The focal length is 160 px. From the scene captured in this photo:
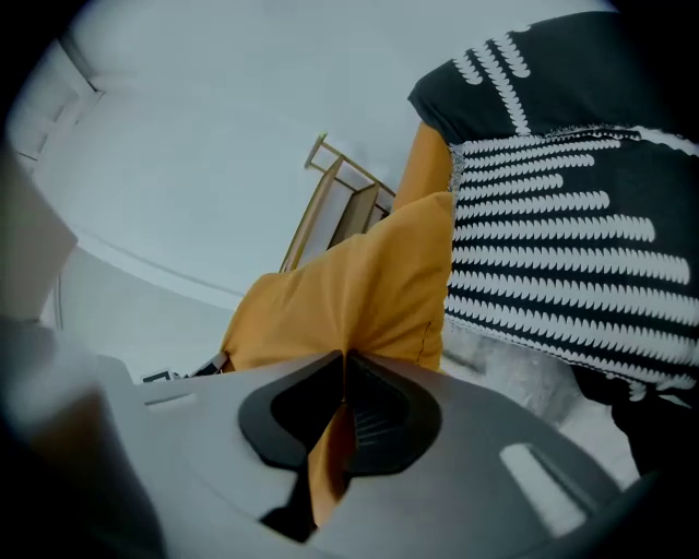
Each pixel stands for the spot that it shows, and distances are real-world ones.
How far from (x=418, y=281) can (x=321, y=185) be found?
86.7cm

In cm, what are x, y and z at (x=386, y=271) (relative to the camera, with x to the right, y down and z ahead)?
(2.6, -0.3, 11.9)

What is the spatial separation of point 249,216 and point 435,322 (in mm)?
959

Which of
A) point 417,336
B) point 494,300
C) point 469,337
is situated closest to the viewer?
point 417,336

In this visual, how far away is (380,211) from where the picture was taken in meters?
1.11

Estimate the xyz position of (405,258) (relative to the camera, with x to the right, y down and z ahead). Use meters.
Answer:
(0.042, -0.013, 0.119)

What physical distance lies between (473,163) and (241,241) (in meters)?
1.06

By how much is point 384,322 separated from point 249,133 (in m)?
1.15

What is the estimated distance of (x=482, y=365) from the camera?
0.50m

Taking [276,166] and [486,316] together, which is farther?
[276,166]

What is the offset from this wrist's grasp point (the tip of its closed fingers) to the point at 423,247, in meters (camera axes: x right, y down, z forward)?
(0.062, -0.075, 0.012)

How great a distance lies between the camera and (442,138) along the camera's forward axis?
0.40 meters

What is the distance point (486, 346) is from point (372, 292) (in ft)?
2.34

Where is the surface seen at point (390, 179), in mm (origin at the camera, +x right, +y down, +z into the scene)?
(251, -598, 928)

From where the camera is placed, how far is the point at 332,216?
98.7 centimetres

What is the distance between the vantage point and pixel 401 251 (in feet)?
0.39

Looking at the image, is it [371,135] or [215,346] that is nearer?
[371,135]

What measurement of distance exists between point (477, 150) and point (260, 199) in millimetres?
987

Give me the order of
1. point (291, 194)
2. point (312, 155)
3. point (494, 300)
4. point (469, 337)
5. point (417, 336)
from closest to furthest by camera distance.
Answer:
point (417, 336) → point (494, 300) → point (469, 337) → point (312, 155) → point (291, 194)

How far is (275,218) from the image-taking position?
2.770ft

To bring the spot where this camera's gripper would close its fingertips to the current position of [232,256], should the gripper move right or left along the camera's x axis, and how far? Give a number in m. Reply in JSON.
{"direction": "left", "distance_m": 0.619}

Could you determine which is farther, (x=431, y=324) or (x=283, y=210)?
(x=283, y=210)

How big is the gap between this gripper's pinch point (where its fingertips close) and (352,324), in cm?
2.2

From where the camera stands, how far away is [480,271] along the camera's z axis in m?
0.34

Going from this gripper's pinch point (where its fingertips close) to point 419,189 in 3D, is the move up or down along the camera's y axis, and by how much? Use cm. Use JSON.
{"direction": "up", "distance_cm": 29.1}

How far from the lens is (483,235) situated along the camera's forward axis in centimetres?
34.7

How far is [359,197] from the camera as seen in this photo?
89.8cm
